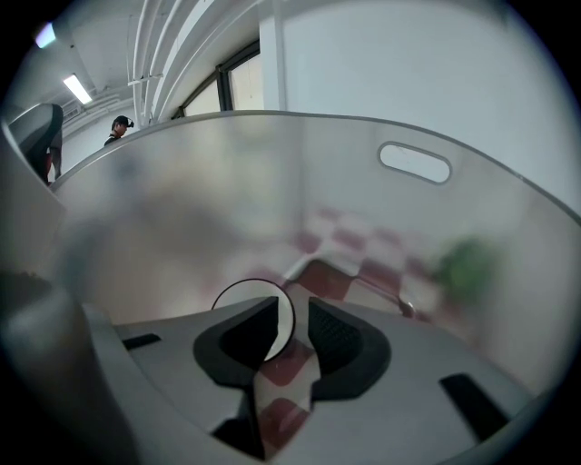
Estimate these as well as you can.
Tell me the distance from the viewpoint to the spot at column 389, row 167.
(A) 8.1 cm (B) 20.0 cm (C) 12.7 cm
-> C
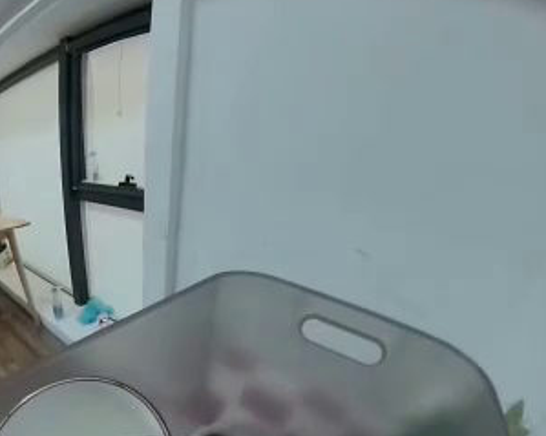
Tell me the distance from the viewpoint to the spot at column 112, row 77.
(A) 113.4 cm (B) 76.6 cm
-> A
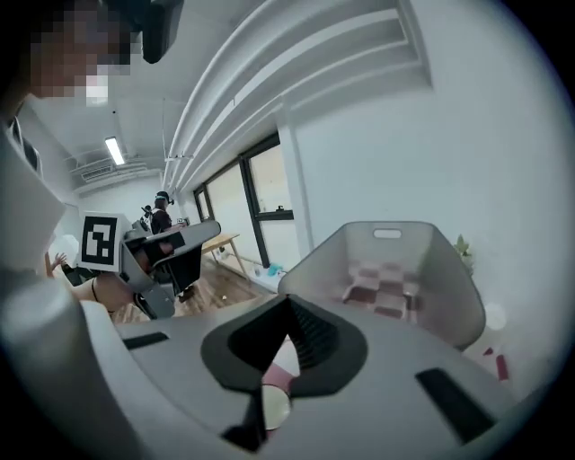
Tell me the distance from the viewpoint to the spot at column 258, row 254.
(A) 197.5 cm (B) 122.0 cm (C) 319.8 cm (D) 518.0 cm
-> A
